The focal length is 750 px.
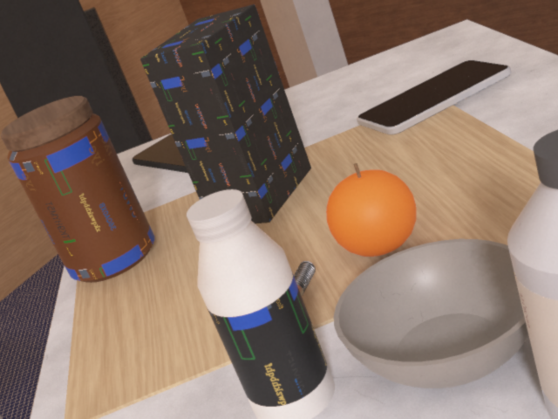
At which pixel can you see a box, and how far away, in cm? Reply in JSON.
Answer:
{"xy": [229, 110], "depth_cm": 59.0}

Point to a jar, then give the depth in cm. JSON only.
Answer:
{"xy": [78, 189], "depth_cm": 59.7}

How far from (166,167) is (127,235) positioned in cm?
21.7

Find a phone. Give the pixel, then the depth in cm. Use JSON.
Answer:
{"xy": [432, 96], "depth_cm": 73.7}

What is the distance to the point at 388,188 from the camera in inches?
19.67

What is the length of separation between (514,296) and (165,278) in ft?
0.952

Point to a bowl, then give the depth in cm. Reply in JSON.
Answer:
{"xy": [434, 313], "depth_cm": 44.3}

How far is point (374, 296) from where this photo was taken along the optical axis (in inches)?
17.48

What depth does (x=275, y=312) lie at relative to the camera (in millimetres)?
379

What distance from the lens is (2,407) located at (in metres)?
2.266

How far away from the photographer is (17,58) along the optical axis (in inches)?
84.07

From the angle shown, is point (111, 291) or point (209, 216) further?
point (111, 291)

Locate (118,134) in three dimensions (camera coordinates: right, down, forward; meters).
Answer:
(-0.486, -0.225, 2.267)

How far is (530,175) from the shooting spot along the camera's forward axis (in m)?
0.555

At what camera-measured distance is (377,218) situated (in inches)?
19.41

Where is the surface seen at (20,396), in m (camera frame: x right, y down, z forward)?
(-0.790, 0.572, 2.284)

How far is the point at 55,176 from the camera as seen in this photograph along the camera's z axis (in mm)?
589

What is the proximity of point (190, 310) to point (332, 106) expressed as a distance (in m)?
0.374

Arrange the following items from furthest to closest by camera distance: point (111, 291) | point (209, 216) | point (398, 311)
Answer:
point (111, 291), point (398, 311), point (209, 216)

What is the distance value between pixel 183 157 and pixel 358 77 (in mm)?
345
